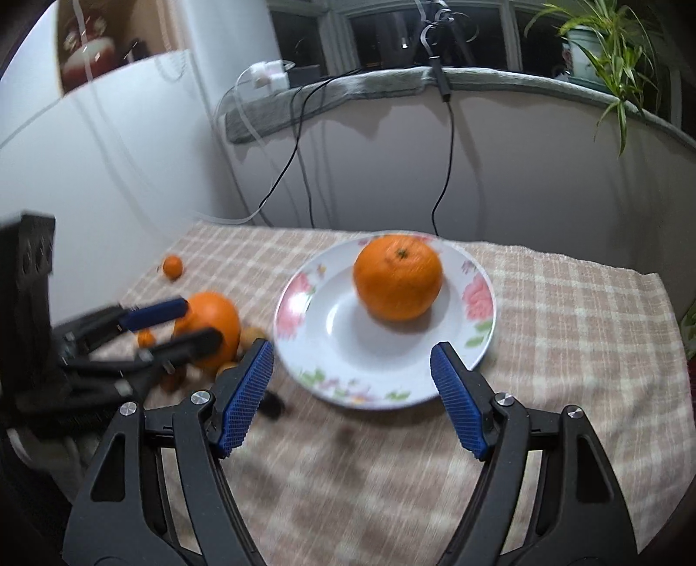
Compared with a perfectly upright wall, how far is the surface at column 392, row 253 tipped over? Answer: 81 deg
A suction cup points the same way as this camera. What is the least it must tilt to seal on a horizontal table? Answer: 48 deg
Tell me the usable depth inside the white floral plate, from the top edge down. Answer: 3cm
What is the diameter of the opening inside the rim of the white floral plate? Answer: 17cm
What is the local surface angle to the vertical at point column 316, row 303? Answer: 54 deg
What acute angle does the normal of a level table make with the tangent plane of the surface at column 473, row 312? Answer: 56 deg
